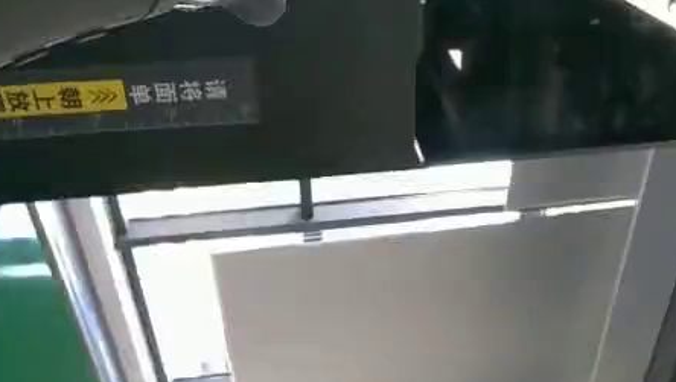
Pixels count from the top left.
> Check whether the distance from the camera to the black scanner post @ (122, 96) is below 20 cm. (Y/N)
N
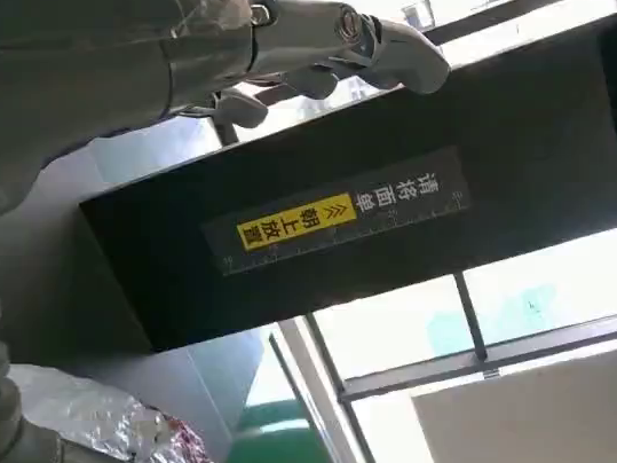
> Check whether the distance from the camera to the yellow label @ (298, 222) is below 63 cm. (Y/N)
Y
